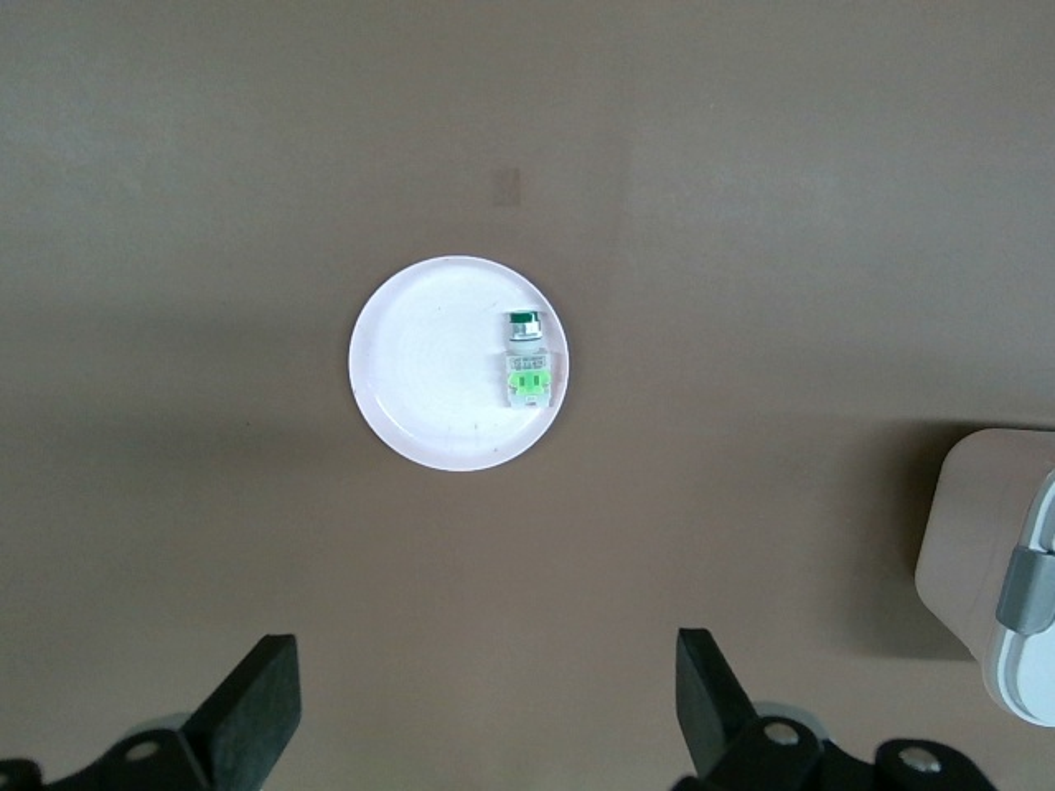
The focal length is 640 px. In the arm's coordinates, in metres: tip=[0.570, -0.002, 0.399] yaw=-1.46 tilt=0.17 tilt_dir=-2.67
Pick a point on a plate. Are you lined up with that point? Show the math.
Plate: at (426, 353)
Going straight down, the gripper lands at: (490, 359)
Gap right in the picture ≈ -0.055 m
Gap up in the picture ≈ 0.007 m
Picture right, in the arm's axes = (cos(yaw), sin(yaw)) = (cos(-1.46), sin(-1.46)) = (0.111, -0.994)
Picture up, in the arm's axes = (-sin(yaw), cos(yaw)) = (0.994, 0.111)
Move = gap right × picture right + gap up × picture up = -0.055 × (0.111, -0.994) + 0.007 × (0.994, 0.111) = (0.001, 0.055) m
New position = tip + move = (0.570, -0.002) + (0.001, 0.055) = (0.571, 0.053) m
Distance to move = √(0.001² + 0.055²) = 0.055 m
Lined up (within 0.02 m)? 0.055 ≥ 0.02, so no
